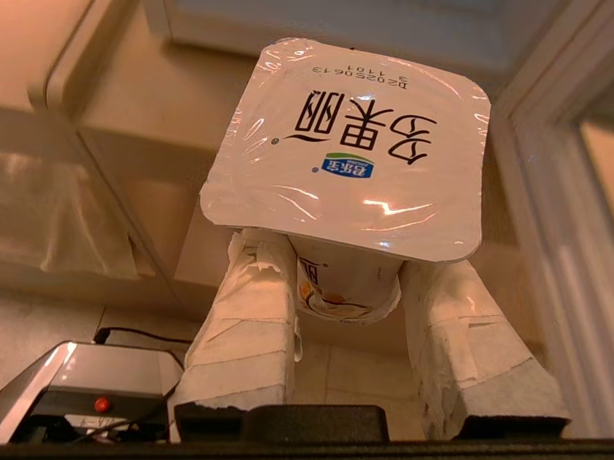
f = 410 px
**Work out how far the spot at column 20, row 299 is from the camera's viewpoint. Don't use digits.**
One hundred sixteen centimetres.

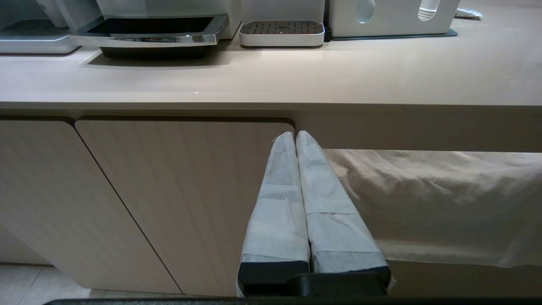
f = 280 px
**Work out how far the spot at column 265, row 90 is from the camera's viewpoint. Don't use digits.**
Forty-eight centimetres.

